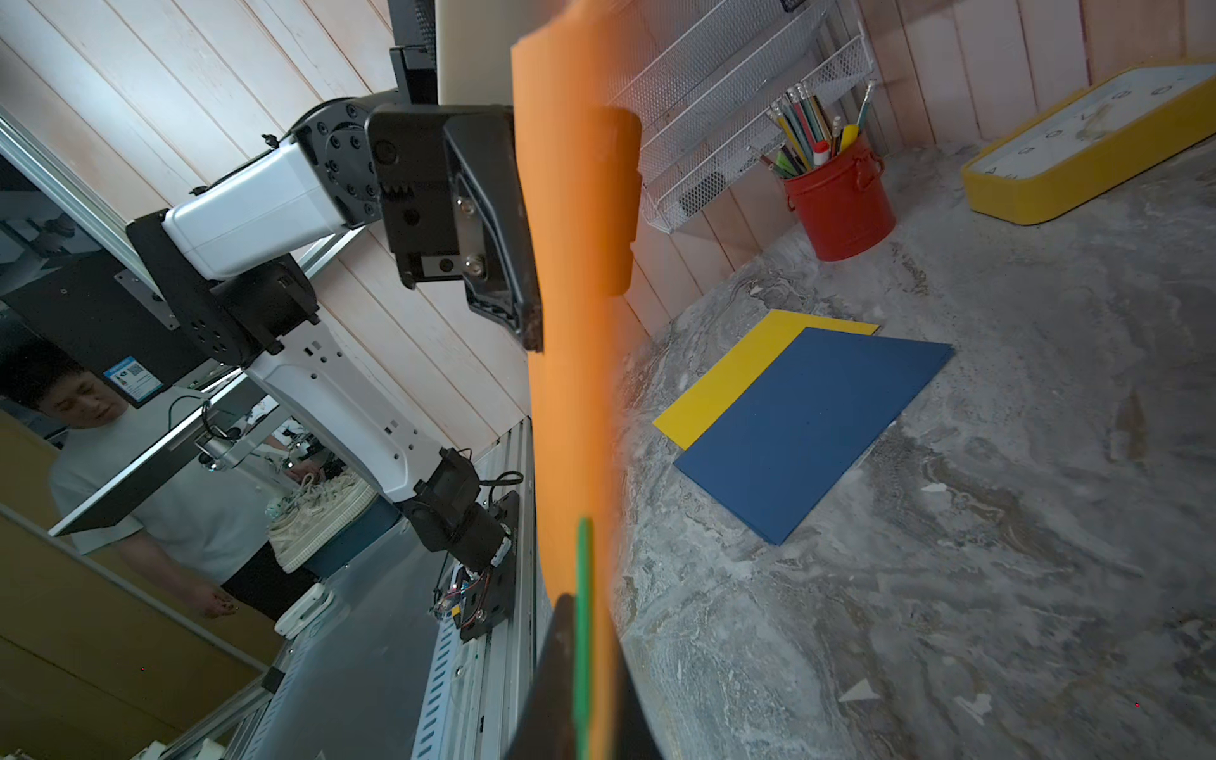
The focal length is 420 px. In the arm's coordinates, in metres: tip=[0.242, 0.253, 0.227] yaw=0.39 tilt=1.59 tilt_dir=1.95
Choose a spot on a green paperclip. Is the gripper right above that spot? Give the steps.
Green paperclip: pixel (582, 593)
Where the gripper would land: below the picture
Gap right in the picture: about 0.009 m
Gap up in the picture: about -0.007 m (measured parallel to the ground, though from here the point appears above the landing spot)
Picture right, in the arm's axes = (cos(yaw), sin(yaw)) = (cos(0.39), sin(0.39)) = (0.925, 0.380)
Picture up, in the arm's axes = (-sin(yaw), cos(yaw)) = (-0.380, 0.925)
Move = gap right * picture right + gap up * picture up = 0.009 * (0.925, 0.380) + (-0.007) * (-0.380, 0.925) = (0.011, -0.003) m
New position = tip + move = (0.242, 0.253) + (0.011, -0.003) = (0.253, 0.250) m
Length of the move = sqrt(0.011^2 + (-0.003)^2) = 0.011 m
Lined up (within 0.02 m)? 0.011 < 0.02, so yes
